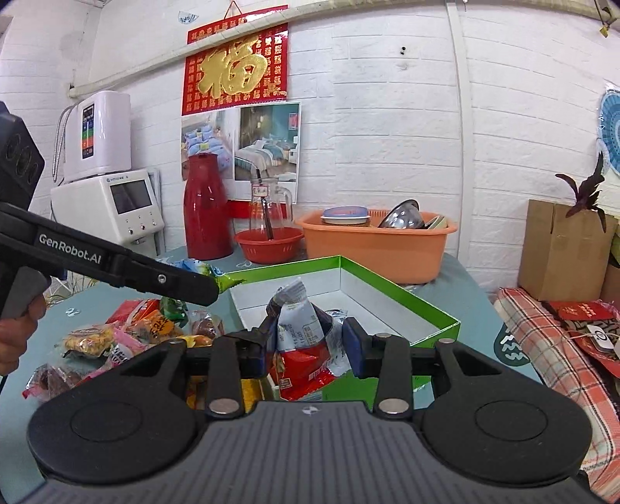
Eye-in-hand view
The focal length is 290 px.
Prompt: please estimate depth for pixel column 483, row 72
Response: 56.9 cm.

Prompt: how far away is pixel column 412, row 215 from the camera in this shot
Response: 51.7 cm.

Prompt: Find the distance between pixel column 412, row 215 and pixel column 183, row 161.
Response: 70.7 cm.

